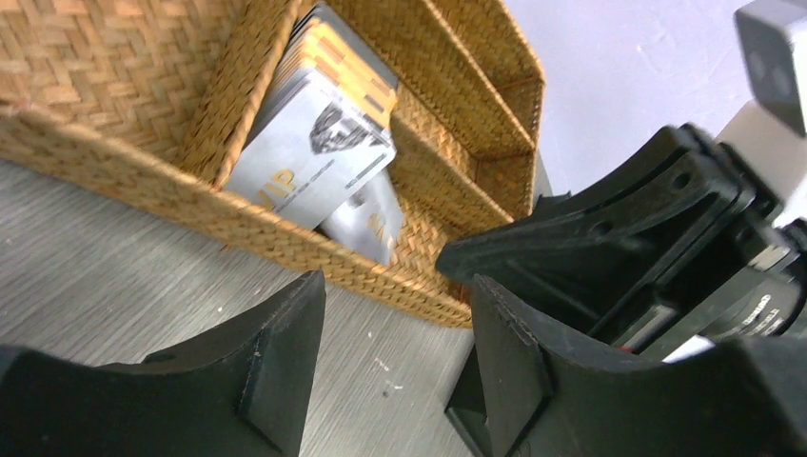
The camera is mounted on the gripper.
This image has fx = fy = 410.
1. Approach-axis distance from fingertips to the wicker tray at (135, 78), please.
Around 8.2 centimetres forward.
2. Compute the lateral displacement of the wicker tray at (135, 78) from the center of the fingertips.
My estimate is 11.3 centimetres left.
